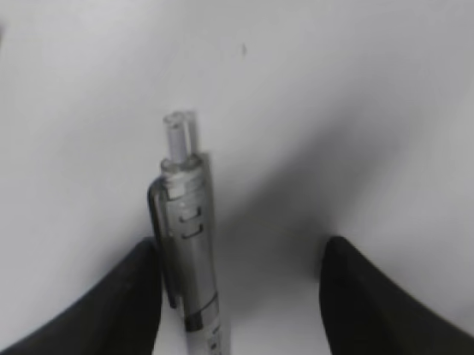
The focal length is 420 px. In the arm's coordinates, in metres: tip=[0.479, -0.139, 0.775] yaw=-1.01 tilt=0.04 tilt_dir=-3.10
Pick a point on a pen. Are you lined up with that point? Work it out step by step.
Pen: at (190, 279)
Where the gripper would land: (242, 267)
Gap right in the picture ~ -0.014 m
Gap up in the picture ~ 0.004 m
Picture right, in the arm's axes = (cos(yaw), sin(yaw)) = (cos(-1.01), sin(-1.01)) = (0.532, -0.847)
Picture up, in the arm's axes = (-sin(yaw), cos(yaw)) = (0.847, 0.532)
Move = gap right * picture right + gap up * picture up = -0.014 * (0.532, -0.847) + 0.004 * (0.847, 0.532) = (-0.004, 0.014) m
Goal = tip + move = (0.479, -0.139) + (-0.004, 0.014) = (0.475, -0.125) m
Length of the move = sqrt((-0.004)**2 + 0.014**2) = 0.015 m
Lined up (within 0.02 m)? 0.015 < 0.02, so yes
